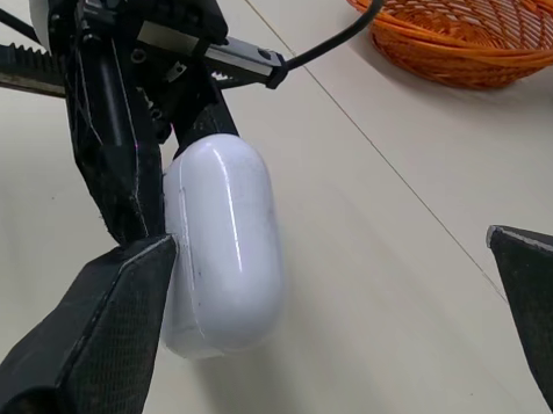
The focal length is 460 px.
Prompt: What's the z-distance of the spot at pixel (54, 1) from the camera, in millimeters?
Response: 158

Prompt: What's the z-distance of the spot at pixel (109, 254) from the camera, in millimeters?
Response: 84

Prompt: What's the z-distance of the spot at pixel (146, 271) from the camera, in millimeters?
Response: 86

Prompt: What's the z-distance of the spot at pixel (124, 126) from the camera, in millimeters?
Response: 126

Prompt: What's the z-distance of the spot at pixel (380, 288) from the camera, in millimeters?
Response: 304

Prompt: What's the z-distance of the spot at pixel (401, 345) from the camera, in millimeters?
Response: 275

